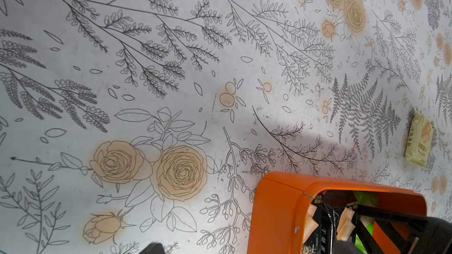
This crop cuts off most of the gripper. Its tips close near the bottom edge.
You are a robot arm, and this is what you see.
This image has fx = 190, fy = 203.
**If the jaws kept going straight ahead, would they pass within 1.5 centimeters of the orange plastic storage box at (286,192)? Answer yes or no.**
no

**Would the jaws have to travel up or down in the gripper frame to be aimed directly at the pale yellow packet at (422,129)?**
Move down.

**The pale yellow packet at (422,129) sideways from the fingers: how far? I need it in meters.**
Around 0.27 meters right.

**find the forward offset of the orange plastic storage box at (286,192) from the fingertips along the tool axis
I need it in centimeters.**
Roughly 4 centimeters.

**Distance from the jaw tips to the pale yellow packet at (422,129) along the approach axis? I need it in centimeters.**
Around 20 centimeters forward.

